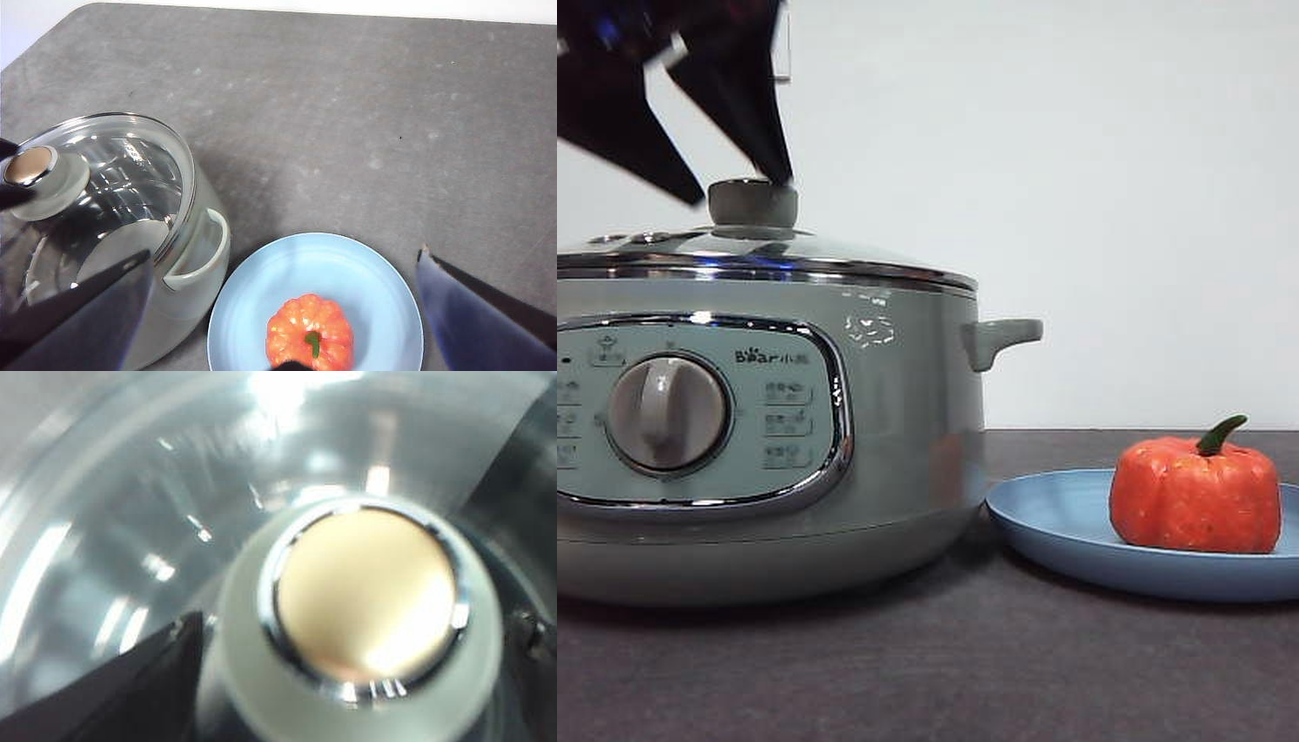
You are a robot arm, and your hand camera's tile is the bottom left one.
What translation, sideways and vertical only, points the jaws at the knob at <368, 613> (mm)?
right 2 mm, up 4 mm
